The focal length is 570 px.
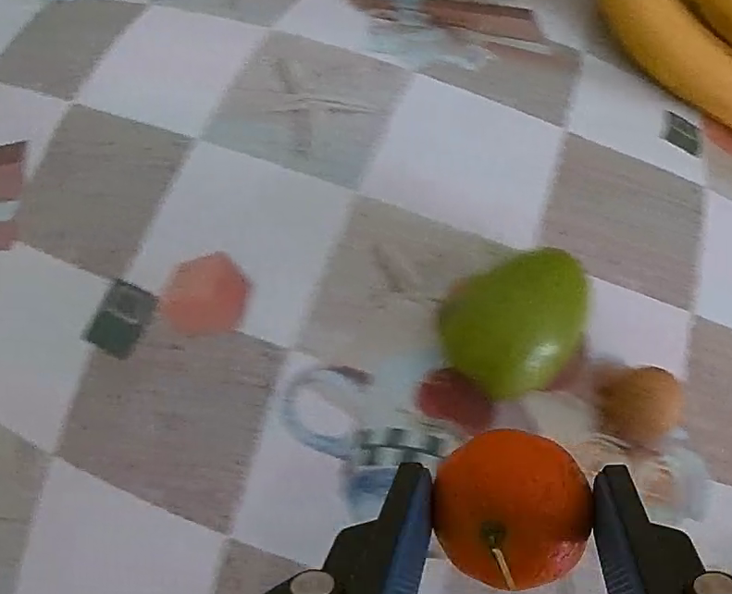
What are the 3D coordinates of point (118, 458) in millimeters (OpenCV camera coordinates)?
(-80, 48, 163)

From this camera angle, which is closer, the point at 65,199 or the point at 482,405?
the point at 482,405

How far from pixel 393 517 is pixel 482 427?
0.276ft

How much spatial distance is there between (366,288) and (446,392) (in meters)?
0.043

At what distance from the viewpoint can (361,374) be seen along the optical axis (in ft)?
0.578

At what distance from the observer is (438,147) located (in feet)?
0.681

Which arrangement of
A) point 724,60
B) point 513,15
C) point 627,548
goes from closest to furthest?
1. point 627,548
2. point 724,60
3. point 513,15

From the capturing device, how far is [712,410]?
0.173m

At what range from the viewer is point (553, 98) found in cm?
22.1

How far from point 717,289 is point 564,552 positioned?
0.469ft

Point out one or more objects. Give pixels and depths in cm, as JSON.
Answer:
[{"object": "green mango", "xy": [517, 323], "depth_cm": 15.2}, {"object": "small tan fruit", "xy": [640, 404], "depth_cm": 15.7}]

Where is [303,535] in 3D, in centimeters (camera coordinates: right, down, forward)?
(-2.1, 6.9, 15.7)

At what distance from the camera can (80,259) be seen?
0.187m

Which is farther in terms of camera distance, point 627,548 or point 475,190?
point 475,190

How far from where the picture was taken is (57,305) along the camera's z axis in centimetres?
18.0

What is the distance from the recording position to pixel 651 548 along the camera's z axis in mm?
76

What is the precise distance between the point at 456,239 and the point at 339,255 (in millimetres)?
41

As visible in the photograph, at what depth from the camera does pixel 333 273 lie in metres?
0.188
